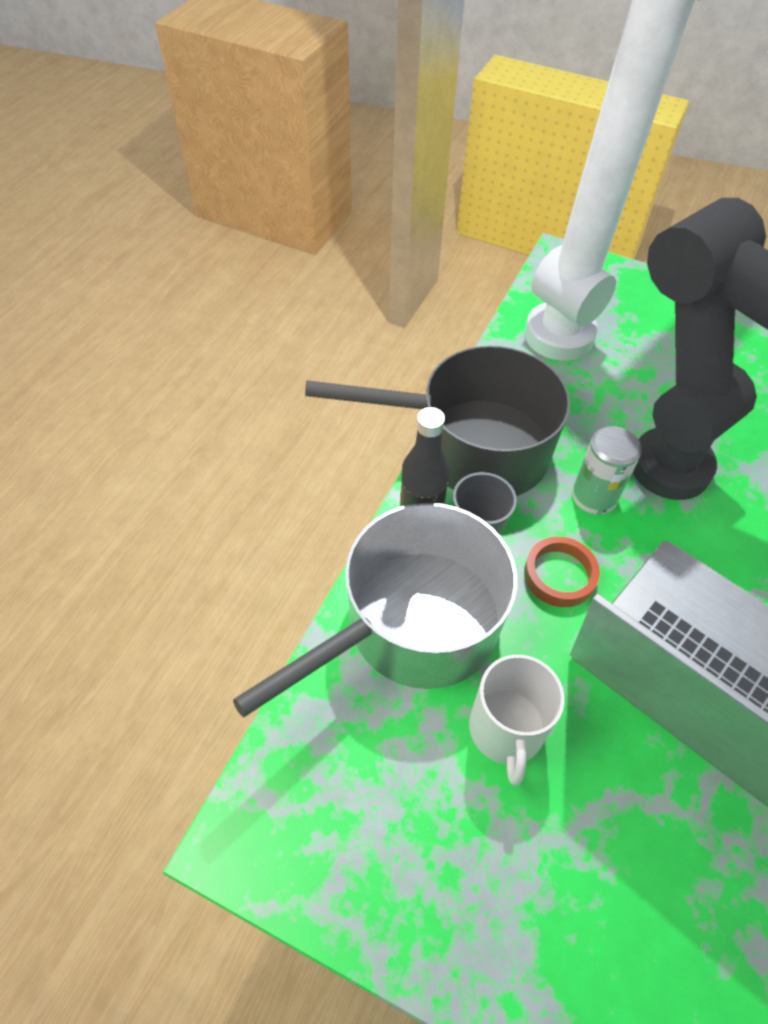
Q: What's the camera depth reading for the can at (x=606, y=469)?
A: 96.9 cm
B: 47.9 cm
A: A: 96.9 cm
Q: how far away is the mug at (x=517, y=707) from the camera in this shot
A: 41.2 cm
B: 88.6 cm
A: B: 88.6 cm
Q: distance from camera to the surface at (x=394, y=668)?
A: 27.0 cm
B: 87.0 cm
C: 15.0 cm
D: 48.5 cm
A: B: 87.0 cm
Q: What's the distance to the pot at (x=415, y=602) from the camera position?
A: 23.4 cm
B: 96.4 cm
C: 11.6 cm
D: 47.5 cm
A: B: 96.4 cm
